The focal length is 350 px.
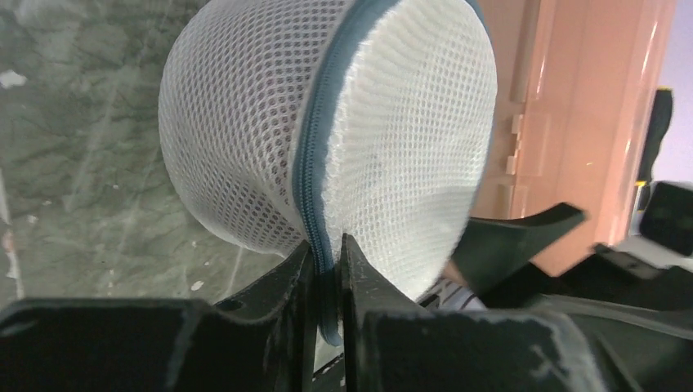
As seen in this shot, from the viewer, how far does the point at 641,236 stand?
0.791ft

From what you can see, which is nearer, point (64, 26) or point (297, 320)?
point (297, 320)

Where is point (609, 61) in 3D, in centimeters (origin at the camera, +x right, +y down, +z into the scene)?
(26.6, -13.8, 35.2)

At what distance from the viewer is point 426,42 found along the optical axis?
5.78 inches

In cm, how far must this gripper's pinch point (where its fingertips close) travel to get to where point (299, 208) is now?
3.5

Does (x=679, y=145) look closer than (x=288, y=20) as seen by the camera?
No

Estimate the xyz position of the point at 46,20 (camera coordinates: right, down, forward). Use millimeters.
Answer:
(-129, -77, 151)

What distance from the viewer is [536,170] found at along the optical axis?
0.391 metres

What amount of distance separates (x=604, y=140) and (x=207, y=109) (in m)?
0.399

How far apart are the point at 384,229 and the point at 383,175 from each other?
2.6cm

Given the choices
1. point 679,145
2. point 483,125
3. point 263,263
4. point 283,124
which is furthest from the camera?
point 679,145

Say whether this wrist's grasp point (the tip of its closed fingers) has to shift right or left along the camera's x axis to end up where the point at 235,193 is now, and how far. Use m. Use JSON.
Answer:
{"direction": "left", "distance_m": 0.038}

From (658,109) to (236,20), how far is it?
423 millimetres

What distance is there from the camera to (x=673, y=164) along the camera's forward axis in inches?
19.48

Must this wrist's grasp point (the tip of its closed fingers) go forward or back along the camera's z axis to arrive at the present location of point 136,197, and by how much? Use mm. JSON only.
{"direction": "forward", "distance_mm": 42}

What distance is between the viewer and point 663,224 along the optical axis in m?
0.230

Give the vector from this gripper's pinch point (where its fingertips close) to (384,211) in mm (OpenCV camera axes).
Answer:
(24, -11, 14)

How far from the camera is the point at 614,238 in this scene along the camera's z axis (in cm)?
37.9

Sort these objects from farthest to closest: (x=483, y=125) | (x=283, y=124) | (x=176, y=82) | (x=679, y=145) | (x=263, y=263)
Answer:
(x=679, y=145)
(x=263, y=263)
(x=483, y=125)
(x=176, y=82)
(x=283, y=124)

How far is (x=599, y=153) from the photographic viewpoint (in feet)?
1.216

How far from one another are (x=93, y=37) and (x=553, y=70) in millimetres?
407

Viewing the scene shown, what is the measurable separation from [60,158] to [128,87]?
0.047 m

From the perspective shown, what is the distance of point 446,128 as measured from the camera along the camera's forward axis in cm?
18.2

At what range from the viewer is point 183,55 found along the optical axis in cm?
14.6

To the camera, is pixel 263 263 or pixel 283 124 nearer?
pixel 283 124

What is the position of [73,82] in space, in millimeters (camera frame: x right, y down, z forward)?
(-126, -54, 162)

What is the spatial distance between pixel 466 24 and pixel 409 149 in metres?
0.063
